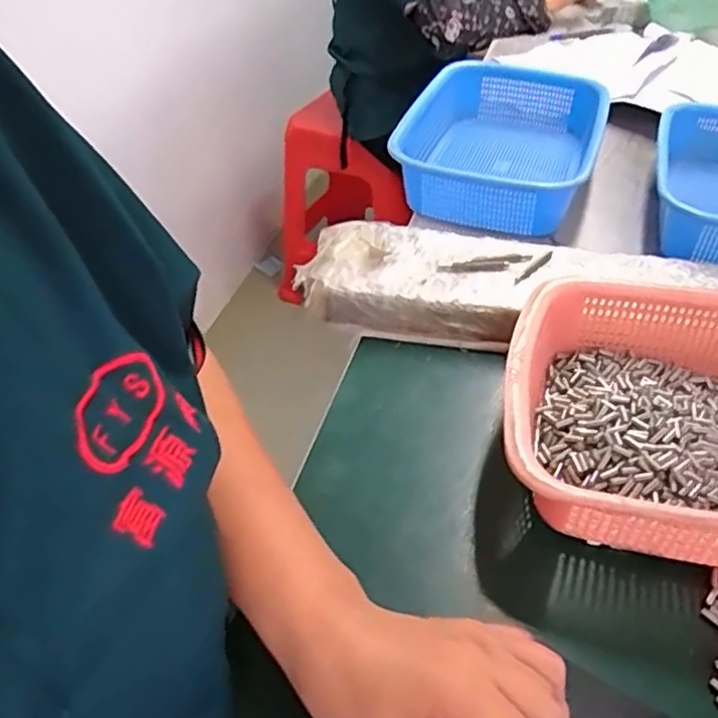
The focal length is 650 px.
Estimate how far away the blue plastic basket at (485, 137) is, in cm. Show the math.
Edge pixels: (386, 144), (601, 144)
Actual span: about 24.3 cm
Span in pixels = 601 - 386 = 215 px
Depth = focal length * actual span / span in pixels = 650 * 24.3 / 215 = 73.5 cm
